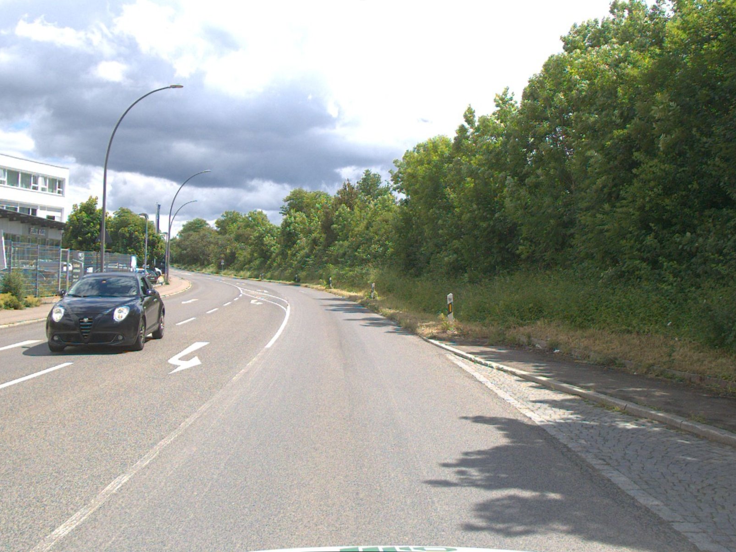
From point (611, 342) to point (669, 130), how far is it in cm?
422

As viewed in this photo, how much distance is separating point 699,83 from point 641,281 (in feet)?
13.2

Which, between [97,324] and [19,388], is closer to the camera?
[19,388]

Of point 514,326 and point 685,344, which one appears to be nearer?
point 685,344

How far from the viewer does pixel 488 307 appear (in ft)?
67.5

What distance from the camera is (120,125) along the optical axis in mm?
35508

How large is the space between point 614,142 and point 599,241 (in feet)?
7.42

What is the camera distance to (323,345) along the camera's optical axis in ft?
52.3

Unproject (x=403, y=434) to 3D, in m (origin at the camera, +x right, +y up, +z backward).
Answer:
(0.35, -1.47, -7.26)

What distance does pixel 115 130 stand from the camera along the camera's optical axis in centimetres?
3523

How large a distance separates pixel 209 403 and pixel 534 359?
22.1ft

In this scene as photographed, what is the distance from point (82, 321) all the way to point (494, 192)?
1685 centimetres

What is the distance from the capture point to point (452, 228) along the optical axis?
31.9 metres

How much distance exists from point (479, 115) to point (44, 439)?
884 inches

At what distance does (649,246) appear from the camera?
49.9 ft

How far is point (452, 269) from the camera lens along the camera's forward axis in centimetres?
3051

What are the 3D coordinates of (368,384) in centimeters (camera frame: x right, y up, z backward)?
(0, -146, -1046)

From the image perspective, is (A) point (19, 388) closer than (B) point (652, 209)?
Yes

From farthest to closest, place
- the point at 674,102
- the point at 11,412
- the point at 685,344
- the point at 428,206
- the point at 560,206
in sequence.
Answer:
1. the point at 428,206
2. the point at 560,206
3. the point at 674,102
4. the point at 685,344
5. the point at 11,412

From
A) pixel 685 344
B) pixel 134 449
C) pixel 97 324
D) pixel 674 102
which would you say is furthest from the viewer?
pixel 674 102

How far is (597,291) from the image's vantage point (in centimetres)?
1677

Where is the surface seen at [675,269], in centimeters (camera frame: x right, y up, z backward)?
(604, 12, -1463)

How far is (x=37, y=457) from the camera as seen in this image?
6119mm
